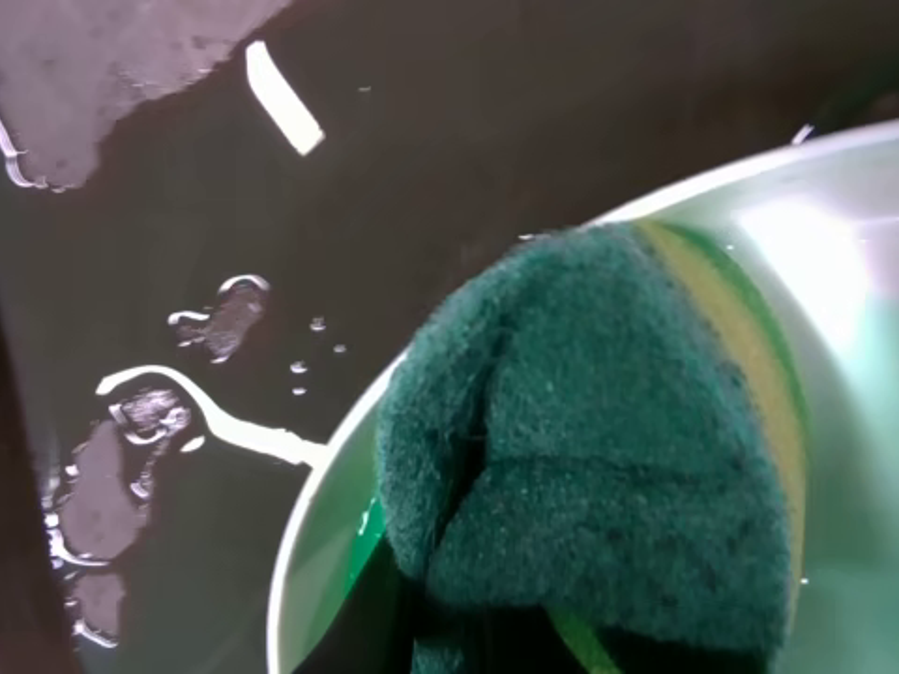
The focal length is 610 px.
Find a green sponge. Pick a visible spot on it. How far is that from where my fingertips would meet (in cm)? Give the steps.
Where the fingertips would meet: at (439, 553), depth ≈ 9.5 cm
Green sponge: at (592, 414), depth ≈ 7.0 cm
Ahead = object depth - fingertip depth = 7.0 - 9.5 = -2.5 cm
Right of the fingertips ≈ 1.8 cm
Down from the fingertips ≈ -2.5 cm
Total distance = √(ahead² + right² + down²) = √((-2.5)² + 1.8² + (-2.5)²) = 4.0 cm
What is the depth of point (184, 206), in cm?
9.9
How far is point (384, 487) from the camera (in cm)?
7.6
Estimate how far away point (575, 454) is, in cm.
7.0
